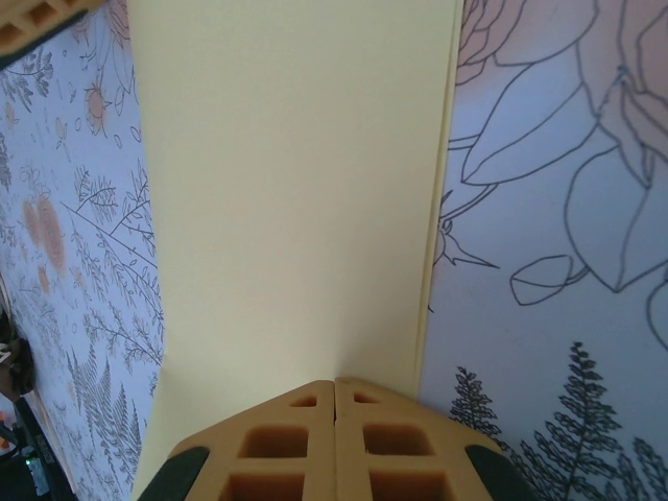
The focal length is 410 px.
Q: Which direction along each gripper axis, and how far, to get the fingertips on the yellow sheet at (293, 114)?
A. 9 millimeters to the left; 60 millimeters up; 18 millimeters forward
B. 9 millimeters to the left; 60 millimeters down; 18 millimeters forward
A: A. 9 millimeters to the left; 60 millimeters up; 18 millimeters forward
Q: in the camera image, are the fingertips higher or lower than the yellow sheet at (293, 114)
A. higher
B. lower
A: B. lower
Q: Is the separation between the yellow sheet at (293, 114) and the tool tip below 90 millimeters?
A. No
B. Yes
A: B. Yes
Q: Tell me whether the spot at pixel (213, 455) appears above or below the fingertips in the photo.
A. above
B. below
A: B. below
